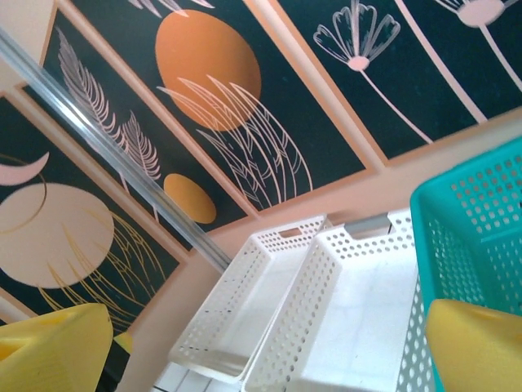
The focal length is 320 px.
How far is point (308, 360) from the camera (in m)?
0.48
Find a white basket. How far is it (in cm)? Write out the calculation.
Pixel: (220, 340)
Endpoints: (201, 373), (287, 224)
Size in the image = √((287 - 201)² + (373 - 224)²) = 172 px
Physical size ≈ 33.6 cm
Distance from the camera = focal length × physical size / size in the image = 320 × 33.6 / 172 = 62.5 cm
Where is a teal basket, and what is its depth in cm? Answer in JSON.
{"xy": [466, 210], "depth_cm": 42.4}
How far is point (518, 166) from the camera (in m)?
0.38
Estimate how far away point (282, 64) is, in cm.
52.0
